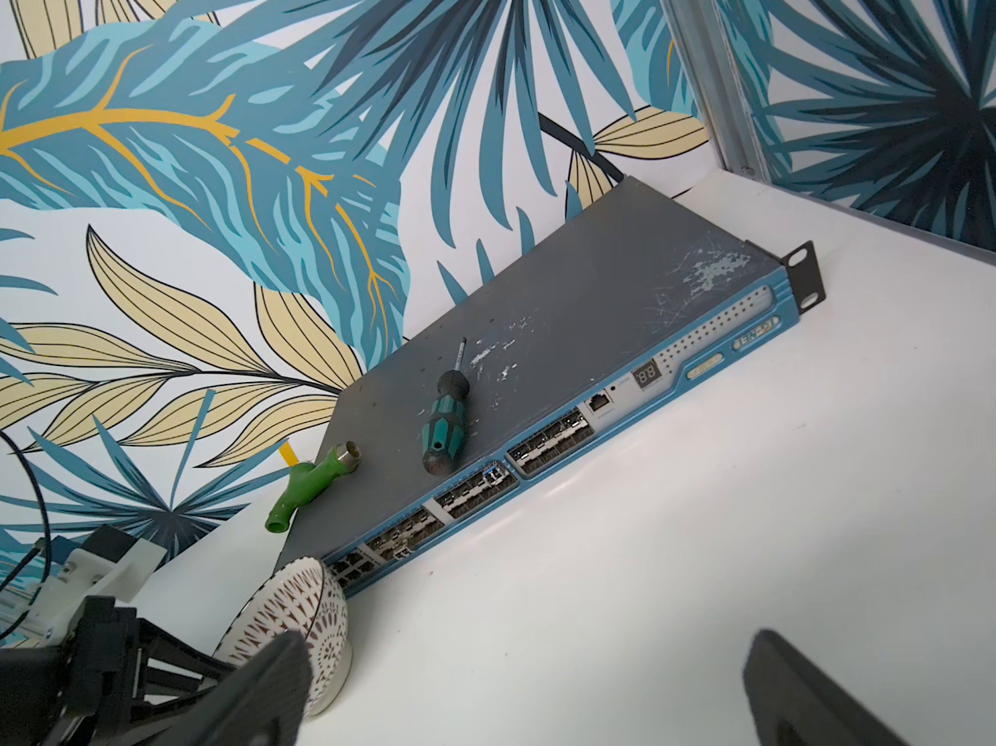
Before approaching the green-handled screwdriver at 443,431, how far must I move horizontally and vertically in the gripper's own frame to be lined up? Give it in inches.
Left by 2.4 in, down by 3.0 in

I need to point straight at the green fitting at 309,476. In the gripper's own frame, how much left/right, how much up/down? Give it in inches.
Left by 8.0 in, down by 6.4 in

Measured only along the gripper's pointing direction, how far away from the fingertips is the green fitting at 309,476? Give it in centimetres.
Approx. 28.2 cm

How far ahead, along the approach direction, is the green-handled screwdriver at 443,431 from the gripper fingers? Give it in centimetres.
Approx. 21.4 cm

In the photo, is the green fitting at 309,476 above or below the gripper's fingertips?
Above

